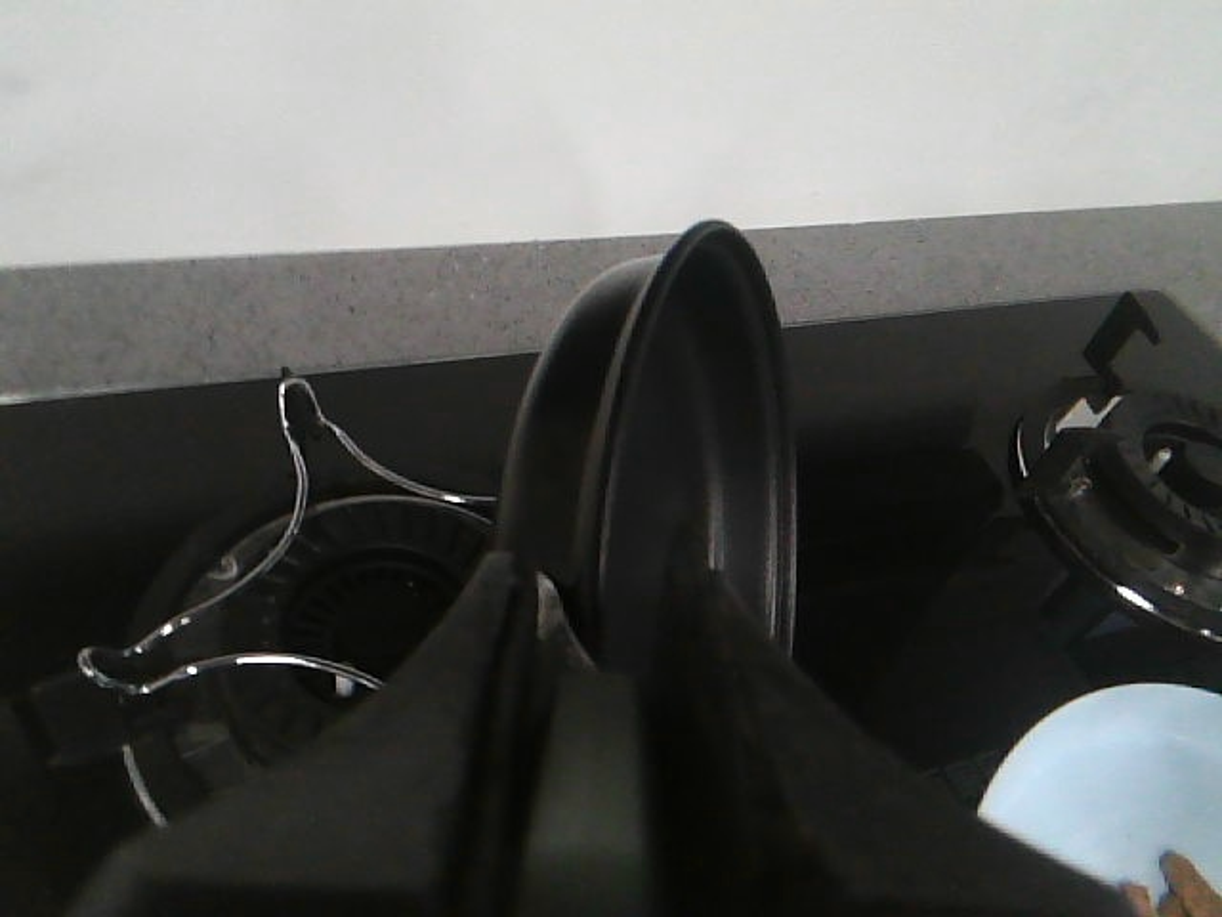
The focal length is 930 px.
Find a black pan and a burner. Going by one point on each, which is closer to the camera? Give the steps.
Black pan: at (652, 449), depth ≈ 22.2 cm
Burner: at (1117, 476), depth ≈ 48.7 cm
Compare the depths: 22.2 < 48.7
Closer: black pan
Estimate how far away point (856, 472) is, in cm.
49.6
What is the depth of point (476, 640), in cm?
9.3
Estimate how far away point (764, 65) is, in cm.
54.8
